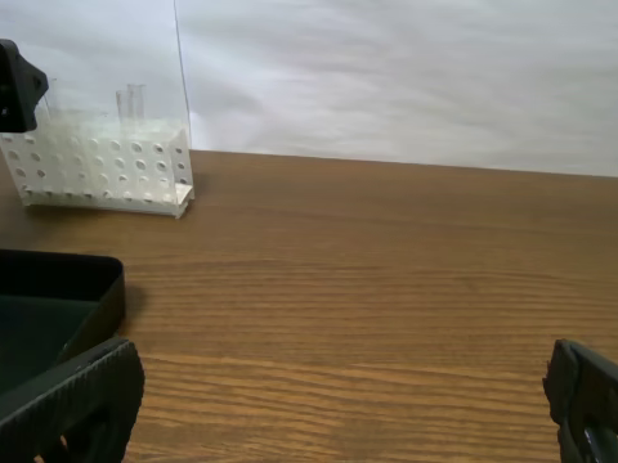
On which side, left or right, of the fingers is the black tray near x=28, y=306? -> Left, no doubt.
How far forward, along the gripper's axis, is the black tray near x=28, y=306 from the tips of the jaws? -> 19.0 centimetres forward.
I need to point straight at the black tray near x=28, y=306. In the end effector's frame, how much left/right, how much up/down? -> Move 25.5 centimetres left and 13.5 centimetres down.
